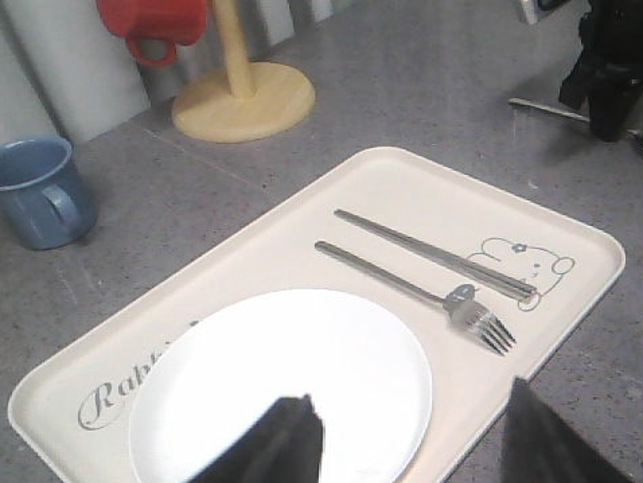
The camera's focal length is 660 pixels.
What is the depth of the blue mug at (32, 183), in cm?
53.7
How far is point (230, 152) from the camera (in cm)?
64.3
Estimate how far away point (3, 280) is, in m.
0.528
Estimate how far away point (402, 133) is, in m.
0.650
